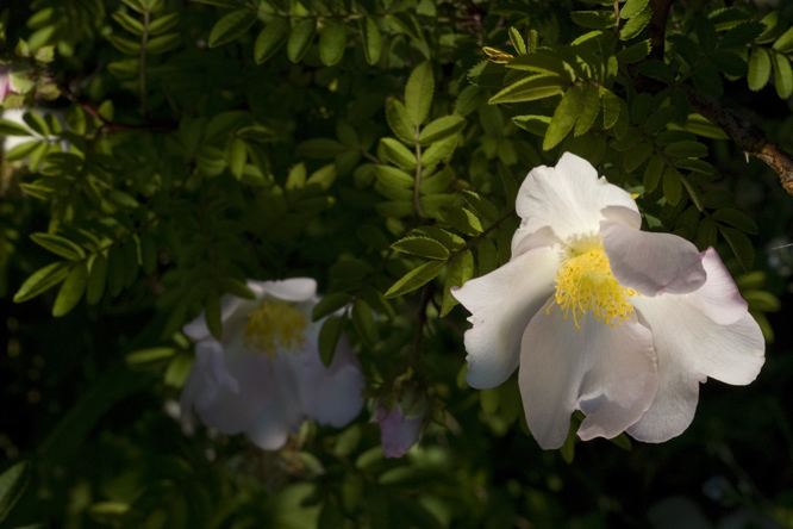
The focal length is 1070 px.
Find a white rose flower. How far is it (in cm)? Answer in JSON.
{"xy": [604, 315], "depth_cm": 29.2}
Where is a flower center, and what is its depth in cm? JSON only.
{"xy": [592, 288], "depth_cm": 29.0}
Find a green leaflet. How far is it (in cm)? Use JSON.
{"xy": [419, 93], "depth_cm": 29.5}
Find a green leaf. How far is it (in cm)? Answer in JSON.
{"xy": [530, 89], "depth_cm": 24.4}
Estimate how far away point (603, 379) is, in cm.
28.2
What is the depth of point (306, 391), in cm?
35.9
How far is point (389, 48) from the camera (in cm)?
32.8
